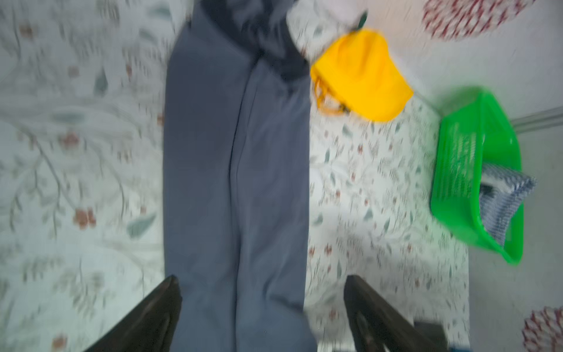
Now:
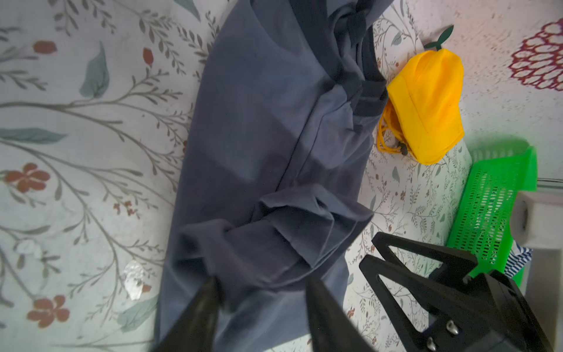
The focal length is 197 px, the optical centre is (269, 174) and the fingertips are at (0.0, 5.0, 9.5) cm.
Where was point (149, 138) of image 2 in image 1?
[135, 114]
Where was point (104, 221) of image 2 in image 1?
[112, 166]
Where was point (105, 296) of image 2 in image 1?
[117, 212]
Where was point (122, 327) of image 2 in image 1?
[129, 234]
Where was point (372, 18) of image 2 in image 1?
[276, 16]
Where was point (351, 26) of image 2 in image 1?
[262, 23]
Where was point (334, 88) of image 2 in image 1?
[258, 63]
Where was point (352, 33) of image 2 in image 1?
[264, 27]
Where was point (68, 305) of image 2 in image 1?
[95, 216]
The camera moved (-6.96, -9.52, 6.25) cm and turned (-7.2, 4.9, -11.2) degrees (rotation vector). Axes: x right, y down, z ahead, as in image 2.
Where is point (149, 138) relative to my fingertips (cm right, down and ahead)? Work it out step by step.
Same point in image 1: (135, 114)
Lens distortion: small
Without the rotation = (135, 114) rotated by (7.2, -4.9, 11.2) degrees = (119, 50)
Disparity in y = 50 - 138 = -88 px
Pixels from centre = 50 - 174 = -124 px
Depth = (focal length * move down - pixels from centre * move ahead) / disparity = (197 * (-9.52) - (-124) * 6.25) / (-88) = (-1875.44 - (-775)) / (-88) = -1100.44 / (-88) = 12.5 cm
Right of the camera ~ -7.6 cm
Down from the camera ~ -2.1 cm
From the fingertips = (right, down, depth) - fingertips = (-7.6, -2.1, 12.5) - (0.0, 5.0, 9.5) = (-7.6, -7.1, 3.0) cm
Between the fingers? no
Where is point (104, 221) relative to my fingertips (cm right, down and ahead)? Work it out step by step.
Same point in image 1: (112, 166)
Lens distortion: small
Without the rotation = (112, 166) rotated by (7.2, -4.9, 11.2) degrees = (86, 104)
Disparity in y = 104 - 221 = -117 px
Pixels from centre = 104 - 174 = -70 px
Depth = (focal length * move down - pixels from centre * move ahead) / disparity = (197 * (-9.52) - (-70) * 6.25) / (-117) = (-1875.44 - (-437.5)) / (-117) = -1437.94 / (-117) = 12.3 cm
Right of the camera = (x - centre x) * depth / focal length = (104 - 269) * 12.3 / 197 = -10.3 cm
Down from the camera = (y - centre y) * depth / focal length = (221 - 174) * 12.3 / 197 = 2.9 cm
From the fingertips = (right, down, depth) - fingertips = (-10.3, 2.9, 12.3) - (0.0, 5.0, 9.5) = (-10.3, -2.1, 2.8) cm
Between the fingers? no
